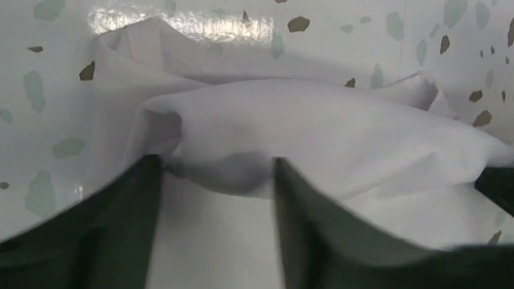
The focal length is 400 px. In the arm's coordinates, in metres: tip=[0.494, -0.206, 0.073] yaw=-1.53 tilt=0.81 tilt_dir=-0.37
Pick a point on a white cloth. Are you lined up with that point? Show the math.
White cloth: pixel (378, 150)
Where the gripper would land if it went straight down: (201, 153)
Offset right in the picture ≈ 0.100 m
Offset up in the picture ≈ -0.010 m
Picture right, in the arm's axes = (cos(yaw), sin(yaw)) = (cos(-1.53), sin(-1.53)) = (0.041, -0.999)
Picture up, in the arm's axes = (-sin(yaw), cos(yaw)) = (0.999, 0.041)
Move = offset right · picture right + offset up · picture up = 0.100 · (0.041, -0.999) + (-0.010) · (0.999, 0.041) = (-0.006, -0.100) m
Target = tip + move = (0.494, -0.206) + (-0.006, -0.100) = (0.488, -0.306) m
Length of the move = √((-0.006)² + (-0.100)²) = 0.100 m
Lined up (within 0.02 m)? 0.100 ≥ 0.02, so no
